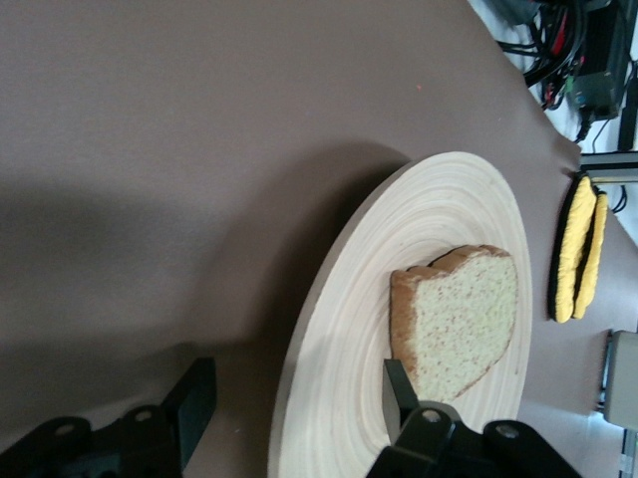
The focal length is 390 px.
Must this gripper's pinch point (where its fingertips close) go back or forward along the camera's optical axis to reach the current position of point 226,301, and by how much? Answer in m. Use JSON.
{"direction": "forward", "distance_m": 0.021}

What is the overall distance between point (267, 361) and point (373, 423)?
0.101 m

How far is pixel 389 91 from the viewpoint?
0.868 ft

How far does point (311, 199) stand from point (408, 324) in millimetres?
102

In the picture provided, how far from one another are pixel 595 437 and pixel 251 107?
1253mm

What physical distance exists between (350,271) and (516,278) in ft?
0.657

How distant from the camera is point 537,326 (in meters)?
0.560

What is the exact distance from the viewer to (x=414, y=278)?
244mm

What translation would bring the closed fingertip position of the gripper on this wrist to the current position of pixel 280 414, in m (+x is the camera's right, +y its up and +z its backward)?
(-0.008, -0.012, -0.002)

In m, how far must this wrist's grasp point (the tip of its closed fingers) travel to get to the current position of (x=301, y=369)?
0.010

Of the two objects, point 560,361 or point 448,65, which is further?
point 560,361

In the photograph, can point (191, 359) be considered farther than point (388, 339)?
No

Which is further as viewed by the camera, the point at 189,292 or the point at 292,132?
the point at 292,132

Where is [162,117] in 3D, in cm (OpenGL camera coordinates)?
(-6.5, 5.2, -15.7)

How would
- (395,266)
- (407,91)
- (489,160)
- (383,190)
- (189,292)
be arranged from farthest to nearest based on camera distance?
(489,160)
(407,91)
(395,266)
(383,190)
(189,292)

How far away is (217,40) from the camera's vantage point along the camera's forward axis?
0.172m

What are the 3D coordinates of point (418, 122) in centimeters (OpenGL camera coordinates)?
(7.3, 9.2, -29.4)

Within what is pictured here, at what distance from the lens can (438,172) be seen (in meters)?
0.237

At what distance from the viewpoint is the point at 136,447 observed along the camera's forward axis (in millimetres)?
94

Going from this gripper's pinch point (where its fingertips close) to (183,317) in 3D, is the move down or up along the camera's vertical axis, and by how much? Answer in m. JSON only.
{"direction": "up", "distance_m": 0.029}

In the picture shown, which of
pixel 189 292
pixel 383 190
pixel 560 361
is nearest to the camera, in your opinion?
pixel 189 292

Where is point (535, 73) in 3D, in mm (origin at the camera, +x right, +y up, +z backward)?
(245, 196, -440)

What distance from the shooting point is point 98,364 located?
0.482 feet

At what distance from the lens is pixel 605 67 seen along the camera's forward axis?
1.689ft

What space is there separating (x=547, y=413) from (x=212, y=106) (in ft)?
2.366

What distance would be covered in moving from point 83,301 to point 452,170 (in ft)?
0.698

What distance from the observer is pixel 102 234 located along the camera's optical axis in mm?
145
